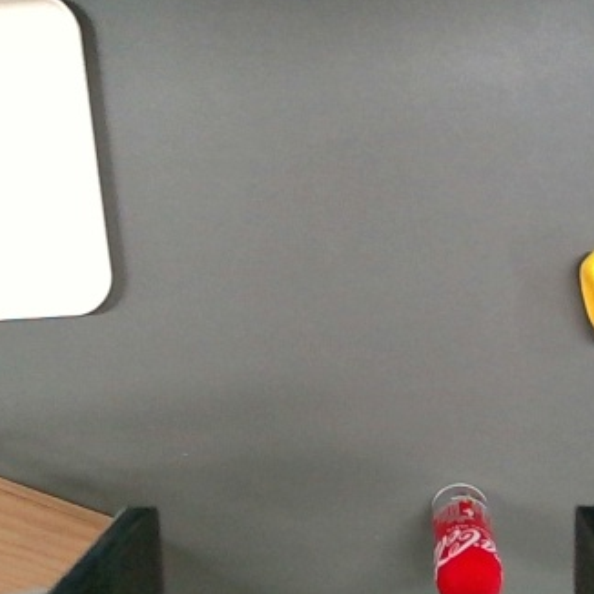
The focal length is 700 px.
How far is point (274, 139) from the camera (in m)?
0.59
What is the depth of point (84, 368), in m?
0.62
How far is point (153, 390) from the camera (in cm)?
62.4
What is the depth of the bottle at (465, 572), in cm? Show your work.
True size ≈ 5.0 cm
Edges: (435, 575), (502, 569)
Size in pixels = √((502 − 435)² + (575 − 569)²) = 67 px
Depth = focal length × true size ÷ size in pixels = 700 × 5.0 ÷ 67 = 52.2 cm
